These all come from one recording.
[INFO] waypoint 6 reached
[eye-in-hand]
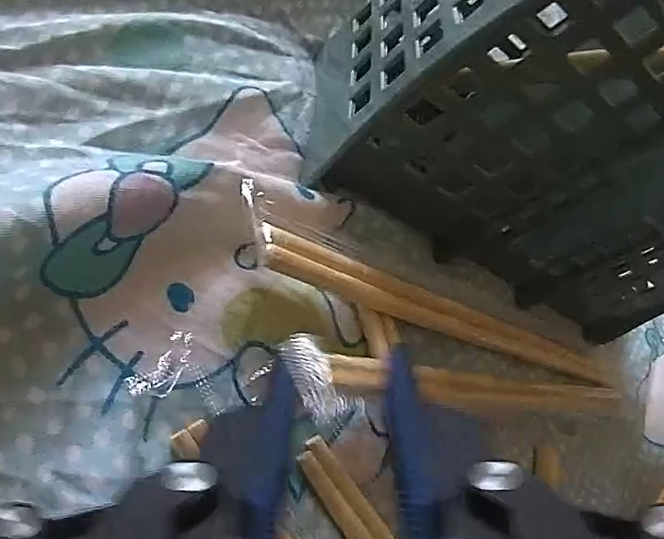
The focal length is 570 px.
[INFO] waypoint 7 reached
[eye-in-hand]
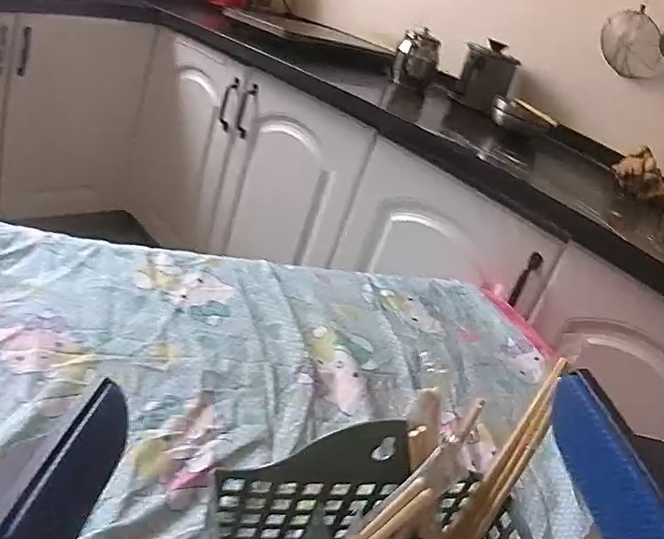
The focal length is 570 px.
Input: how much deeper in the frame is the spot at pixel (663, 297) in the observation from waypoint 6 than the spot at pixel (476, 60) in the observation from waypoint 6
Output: 0.093 m
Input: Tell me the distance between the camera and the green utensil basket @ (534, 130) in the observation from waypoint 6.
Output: 0.142 m
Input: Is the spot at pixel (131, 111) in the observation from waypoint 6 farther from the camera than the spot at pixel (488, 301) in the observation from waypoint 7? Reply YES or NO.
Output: NO
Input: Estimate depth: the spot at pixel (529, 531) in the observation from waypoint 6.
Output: 0.068 m
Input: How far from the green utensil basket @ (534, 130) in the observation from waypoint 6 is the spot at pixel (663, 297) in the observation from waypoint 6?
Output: 0.126 m
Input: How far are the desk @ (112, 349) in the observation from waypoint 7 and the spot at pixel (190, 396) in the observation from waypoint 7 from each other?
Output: 0.086 m
